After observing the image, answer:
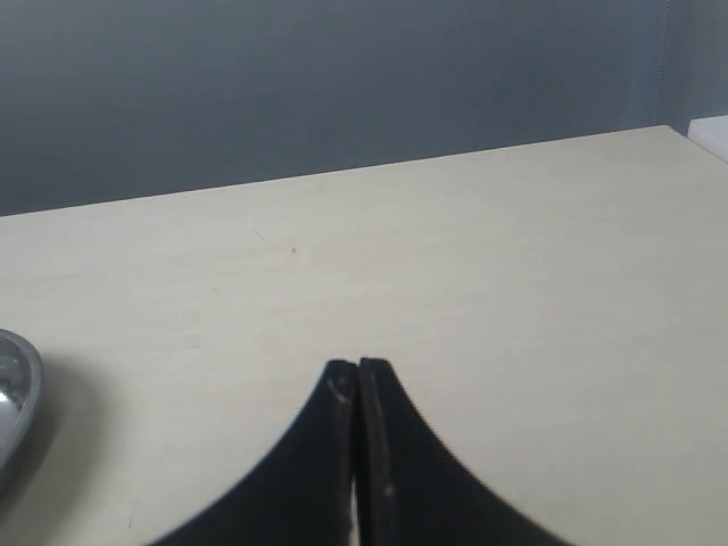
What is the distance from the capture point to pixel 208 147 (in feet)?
2.897

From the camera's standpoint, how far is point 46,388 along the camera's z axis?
0.383m

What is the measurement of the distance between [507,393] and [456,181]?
0.280 meters

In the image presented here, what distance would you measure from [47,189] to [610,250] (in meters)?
0.847

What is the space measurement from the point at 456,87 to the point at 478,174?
0.336 meters

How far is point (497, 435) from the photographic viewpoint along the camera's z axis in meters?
0.306

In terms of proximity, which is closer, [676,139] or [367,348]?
[367,348]

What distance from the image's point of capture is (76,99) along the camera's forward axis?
0.813m

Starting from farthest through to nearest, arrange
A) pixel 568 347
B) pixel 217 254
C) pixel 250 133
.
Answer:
pixel 250 133, pixel 217 254, pixel 568 347

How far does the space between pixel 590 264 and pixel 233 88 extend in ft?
1.953

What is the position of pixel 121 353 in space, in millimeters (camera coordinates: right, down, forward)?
(-174, 74, 407)

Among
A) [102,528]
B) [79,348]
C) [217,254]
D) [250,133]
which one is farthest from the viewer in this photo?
[250,133]

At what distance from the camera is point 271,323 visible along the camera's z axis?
414mm

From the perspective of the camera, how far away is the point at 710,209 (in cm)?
46.1

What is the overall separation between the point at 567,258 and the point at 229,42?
0.575 metres

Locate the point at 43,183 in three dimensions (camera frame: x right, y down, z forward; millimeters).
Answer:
(-506, -106, 899)

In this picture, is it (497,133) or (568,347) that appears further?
(497,133)

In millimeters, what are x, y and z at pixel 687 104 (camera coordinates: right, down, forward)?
(478, -215, 833)

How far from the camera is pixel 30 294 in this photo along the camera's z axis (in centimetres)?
49.0

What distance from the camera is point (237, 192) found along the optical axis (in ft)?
1.992

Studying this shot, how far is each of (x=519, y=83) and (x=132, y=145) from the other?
1.970ft

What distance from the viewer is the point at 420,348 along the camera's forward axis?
36.9 centimetres

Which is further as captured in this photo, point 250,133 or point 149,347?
point 250,133
